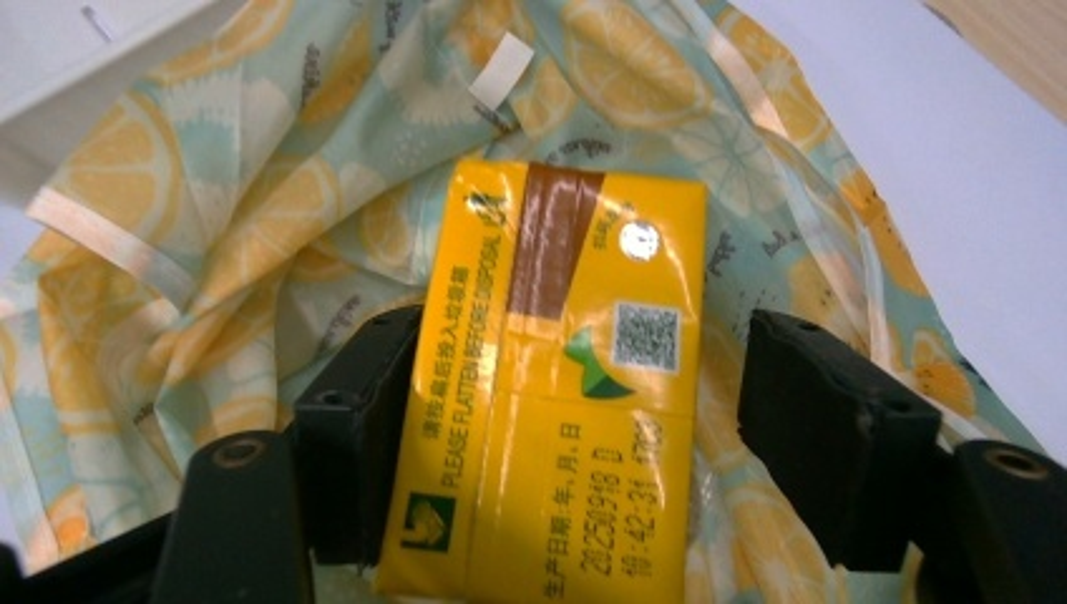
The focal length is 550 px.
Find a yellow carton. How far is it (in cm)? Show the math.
Pixel: (539, 512)
Edges: (414, 374), (692, 399)
Size in the image = sqrt((692 - 414)**2 + (399 - 374)**2) = 279 px
Actual size ~ 3.9 cm
Distance = focal length * actual size / size in the image = 550 * 3.9 / 279 = 7.7 cm
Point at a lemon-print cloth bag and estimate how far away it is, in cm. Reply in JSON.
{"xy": [237, 207], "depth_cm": 13.8}
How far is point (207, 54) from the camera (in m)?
0.132
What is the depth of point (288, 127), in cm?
13.4
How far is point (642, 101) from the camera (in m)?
0.176
